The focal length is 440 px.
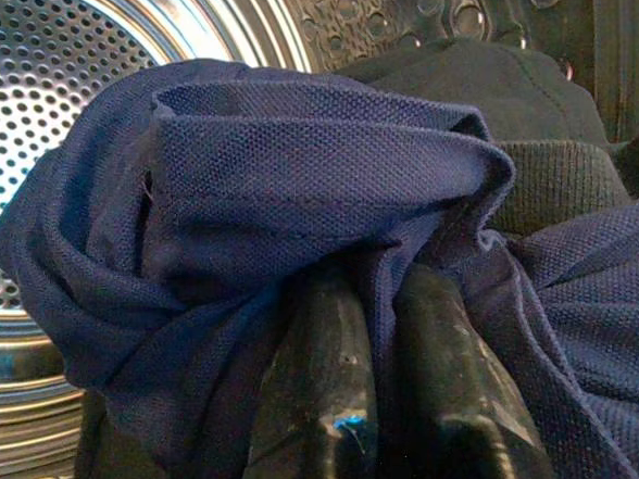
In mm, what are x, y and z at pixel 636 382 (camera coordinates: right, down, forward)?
(57, 26, 77)

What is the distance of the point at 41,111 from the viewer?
0.446 m

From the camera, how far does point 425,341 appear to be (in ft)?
0.217

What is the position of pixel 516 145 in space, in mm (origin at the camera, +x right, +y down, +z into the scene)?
(46, -22, 102)

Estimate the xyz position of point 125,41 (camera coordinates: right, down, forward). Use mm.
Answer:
(-210, -215, 481)

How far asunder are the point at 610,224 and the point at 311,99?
0.066 meters

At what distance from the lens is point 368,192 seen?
67 mm

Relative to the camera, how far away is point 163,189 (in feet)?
0.222

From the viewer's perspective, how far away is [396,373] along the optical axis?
0.071m

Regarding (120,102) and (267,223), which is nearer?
(267,223)

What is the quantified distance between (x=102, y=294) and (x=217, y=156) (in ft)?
0.131

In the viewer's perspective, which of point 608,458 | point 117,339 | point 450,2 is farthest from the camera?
point 450,2

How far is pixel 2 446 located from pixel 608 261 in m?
0.472

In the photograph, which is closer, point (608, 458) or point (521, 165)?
point (608, 458)

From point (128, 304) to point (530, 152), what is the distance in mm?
93

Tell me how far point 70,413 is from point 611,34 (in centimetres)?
53.4

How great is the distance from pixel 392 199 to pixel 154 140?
3.7cm

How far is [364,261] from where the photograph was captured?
0.075 metres

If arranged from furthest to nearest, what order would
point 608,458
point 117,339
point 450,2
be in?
point 450,2 → point 117,339 → point 608,458

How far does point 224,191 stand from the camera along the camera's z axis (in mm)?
66

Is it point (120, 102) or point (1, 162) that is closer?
point (120, 102)

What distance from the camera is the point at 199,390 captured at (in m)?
0.092

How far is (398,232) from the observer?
0.245 ft
